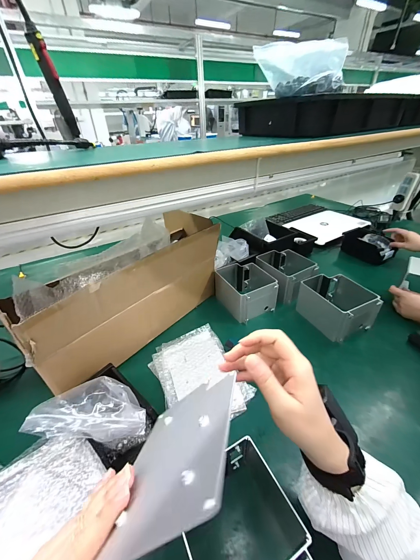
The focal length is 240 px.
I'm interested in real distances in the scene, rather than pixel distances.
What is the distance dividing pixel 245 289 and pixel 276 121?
0.483 metres

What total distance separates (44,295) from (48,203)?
0.200m

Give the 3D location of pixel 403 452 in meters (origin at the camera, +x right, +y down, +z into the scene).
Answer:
(0.334, 0.297, 0.406)

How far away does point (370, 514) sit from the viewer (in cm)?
22.7

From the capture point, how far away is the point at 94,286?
0.414m

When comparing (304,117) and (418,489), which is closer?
(418,489)

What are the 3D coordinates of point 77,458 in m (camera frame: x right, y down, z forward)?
(-0.227, 0.306, 0.402)

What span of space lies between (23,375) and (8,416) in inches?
3.77

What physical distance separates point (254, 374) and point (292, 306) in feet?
1.777

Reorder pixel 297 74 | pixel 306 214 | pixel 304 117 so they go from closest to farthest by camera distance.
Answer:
pixel 297 74 < pixel 304 117 < pixel 306 214

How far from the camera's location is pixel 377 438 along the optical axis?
16.89 inches

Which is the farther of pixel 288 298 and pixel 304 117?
pixel 288 298

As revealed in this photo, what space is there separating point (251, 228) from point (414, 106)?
586mm

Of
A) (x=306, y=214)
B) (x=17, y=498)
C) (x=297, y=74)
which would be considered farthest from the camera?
(x=306, y=214)

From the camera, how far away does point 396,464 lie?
393 mm

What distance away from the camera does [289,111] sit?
542mm

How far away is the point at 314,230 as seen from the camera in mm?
1092

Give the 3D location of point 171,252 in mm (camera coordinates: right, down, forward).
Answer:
(-87, -63, 538)

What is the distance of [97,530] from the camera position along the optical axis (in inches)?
6.08

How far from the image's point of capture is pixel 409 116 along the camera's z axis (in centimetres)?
71.5

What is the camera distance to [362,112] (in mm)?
573

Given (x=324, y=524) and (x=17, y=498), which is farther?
(x=17, y=498)

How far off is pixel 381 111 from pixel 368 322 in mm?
556
